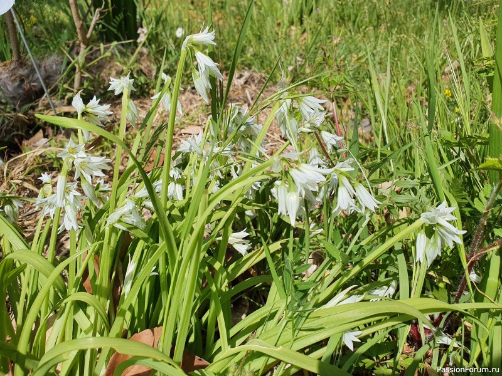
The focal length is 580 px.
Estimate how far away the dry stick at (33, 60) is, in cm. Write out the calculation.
Edges: (11, 8), (56, 115)
True size ≈ 8.9 cm
Apparent size = √((56 − 11)² + (115 − 8)²) = 116 px
Distance = focal length × true size / apparent size = 580 × 8.9 / 116 = 44.5 cm
